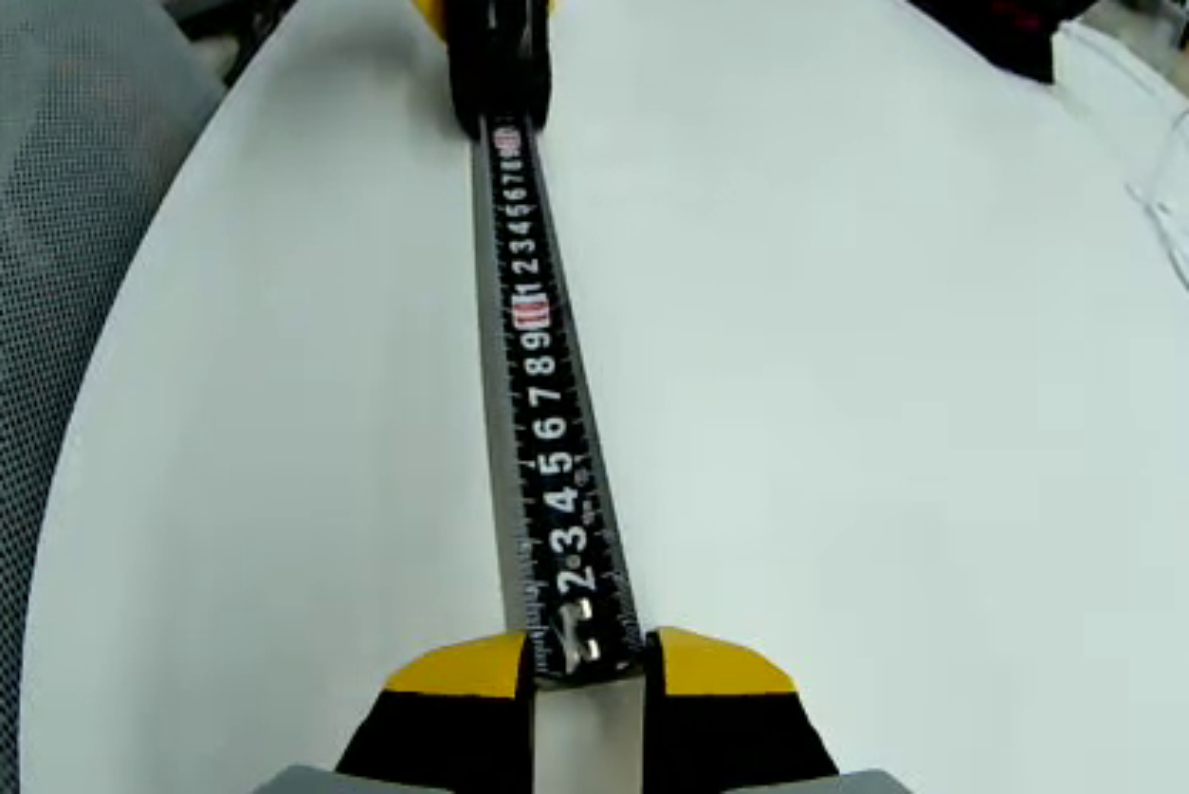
Compared to 40 mm, is the tape measure wider?
Answer:
no
Depth estimate for the tape measure, please. Answer in mm. A rough figure will do.
Answer:
137 mm
